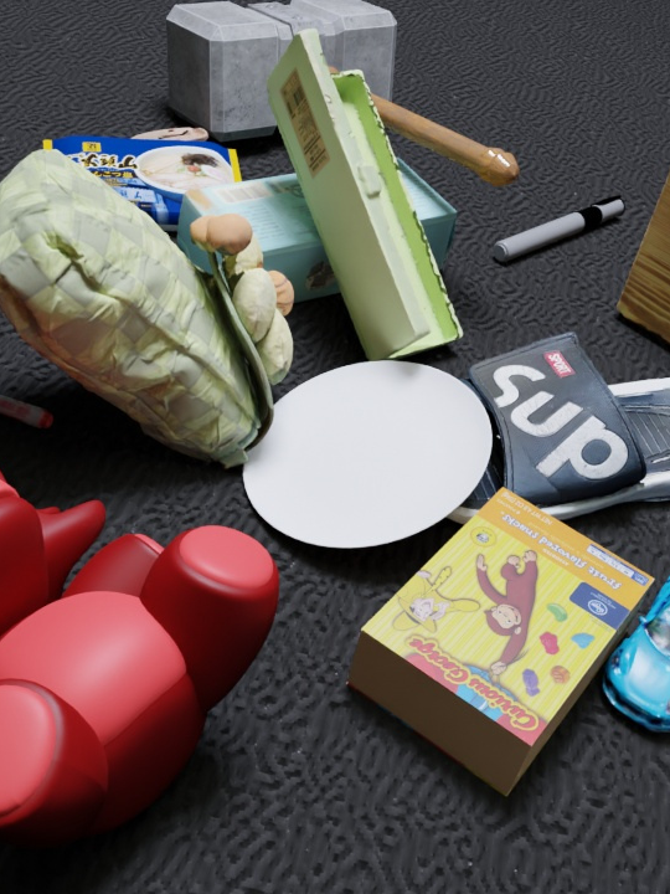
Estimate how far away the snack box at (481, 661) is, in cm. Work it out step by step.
Edge pixels: (573, 529), (425, 739)
True span ≈ 12.2 cm
Span in the image = √((573 - 425)² + (739 - 529)²) = 257 px
Focal length ≈ 1140 px
Depth = focal length · true span / span in the image = 1140 · 12.2 / 257 = 54.1 cm
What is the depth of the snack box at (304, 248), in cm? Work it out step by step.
Edge pixels: (186, 253), (456, 211)
True span ≈ 18.1 cm
Span in the image = √((456 - 186)² + (253 - 211)²) = 273 px
Depth = focal length · true span / span in the image = 1140 · 18.1 / 273 = 75.6 cm
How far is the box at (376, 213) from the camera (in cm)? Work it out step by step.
Edge pixels: (294, 35), (416, 352)
True span ≈ 20.5 cm
Span in the image = √((416 - 294)² + (352 - 35)²) = 340 px
Depth = focal length · true span / span in the image = 1140 · 20.5 / 340 = 68.7 cm
